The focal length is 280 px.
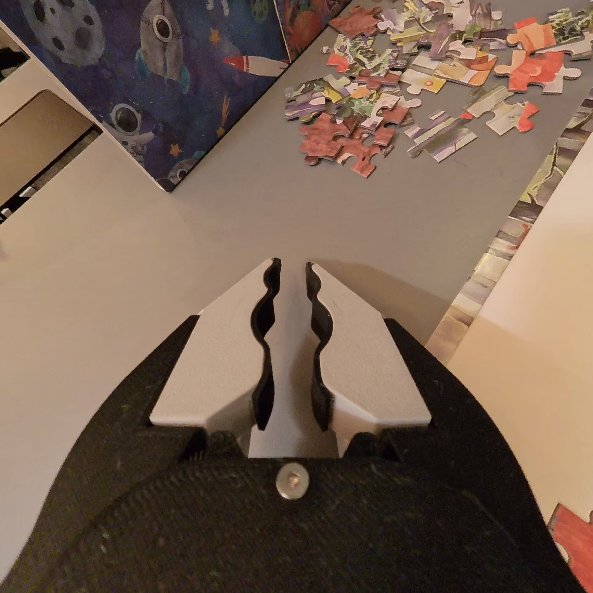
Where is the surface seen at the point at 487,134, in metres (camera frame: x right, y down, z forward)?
(0.124, -0.105, 0.177)

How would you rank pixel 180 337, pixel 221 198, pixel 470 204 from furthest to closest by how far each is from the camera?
pixel 221 198
pixel 470 204
pixel 180 337

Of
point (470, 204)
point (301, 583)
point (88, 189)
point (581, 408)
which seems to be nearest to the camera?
point (301, 583)

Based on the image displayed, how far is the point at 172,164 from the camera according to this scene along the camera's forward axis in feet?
0.648

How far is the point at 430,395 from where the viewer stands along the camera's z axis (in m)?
0.070

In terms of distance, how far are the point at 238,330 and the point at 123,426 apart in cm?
3.8

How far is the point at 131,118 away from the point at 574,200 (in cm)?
26.3

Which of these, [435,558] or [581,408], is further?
[581,408]

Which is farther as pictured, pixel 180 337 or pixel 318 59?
pixel 318 59

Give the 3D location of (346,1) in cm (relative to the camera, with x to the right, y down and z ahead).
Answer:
(4.3, -25.7, 23.6)

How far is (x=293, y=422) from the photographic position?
5.73 inches

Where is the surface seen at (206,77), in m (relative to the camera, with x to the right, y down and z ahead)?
(-0.061, -0.149, 0.185)

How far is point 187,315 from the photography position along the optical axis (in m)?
0.175

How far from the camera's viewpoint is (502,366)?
0.448 ft

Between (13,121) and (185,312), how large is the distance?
29.3 centimetres

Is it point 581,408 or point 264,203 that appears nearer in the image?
point 581,408

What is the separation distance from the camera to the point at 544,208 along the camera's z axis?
0.156m

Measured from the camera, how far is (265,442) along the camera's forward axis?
0.145 m

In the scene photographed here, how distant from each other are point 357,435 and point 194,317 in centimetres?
6.4

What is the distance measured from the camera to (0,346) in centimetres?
19.0

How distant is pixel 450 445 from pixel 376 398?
18 mm

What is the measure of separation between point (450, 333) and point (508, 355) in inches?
1.08

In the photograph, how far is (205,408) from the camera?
67 millimetres
